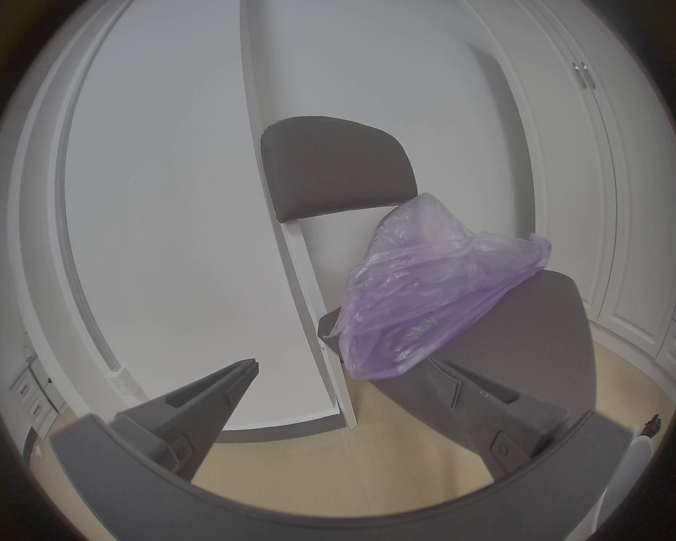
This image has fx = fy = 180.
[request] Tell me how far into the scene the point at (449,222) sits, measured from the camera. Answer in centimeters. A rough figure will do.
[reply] 26 centimeters
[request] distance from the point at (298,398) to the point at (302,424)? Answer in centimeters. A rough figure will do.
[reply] 12 centimeters
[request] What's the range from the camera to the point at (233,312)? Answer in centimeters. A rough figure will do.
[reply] 32 centimeters
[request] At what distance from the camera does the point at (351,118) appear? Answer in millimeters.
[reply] 512 millimeters
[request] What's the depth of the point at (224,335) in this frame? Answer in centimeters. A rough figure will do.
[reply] 33 centimeters
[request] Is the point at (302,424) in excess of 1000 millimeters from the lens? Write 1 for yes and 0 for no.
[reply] 0
